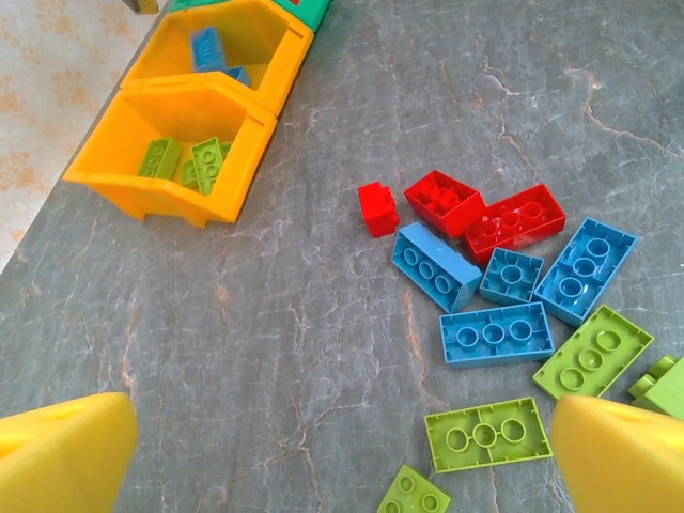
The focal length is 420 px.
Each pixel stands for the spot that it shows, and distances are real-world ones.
Going straight from the point at column 374, row 243 to the point at column 495, row 100 covers 16.7 centimetres.
The front-to-back separation from the point at column 626, row 217 back to the point at column 495, row 100 is 8.2 centimetres.
The point at column 374, row 243 sits 34.7 centimetres from the camera.
The distance from the camera to the point at column 323, row 308 is 33.7 centimetres.
Of the point at column 181, row 100 and the point at column 560, row 251, the one in front from the camera's view is the point at column 560, row 251.
